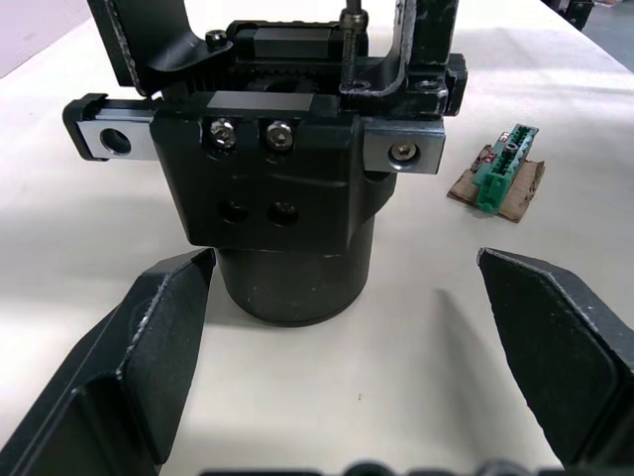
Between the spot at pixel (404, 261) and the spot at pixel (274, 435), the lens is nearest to the spot at pixel (274, 435).
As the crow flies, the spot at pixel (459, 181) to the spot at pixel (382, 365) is 3.4 in.
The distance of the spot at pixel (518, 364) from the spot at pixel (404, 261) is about 2.0 in.
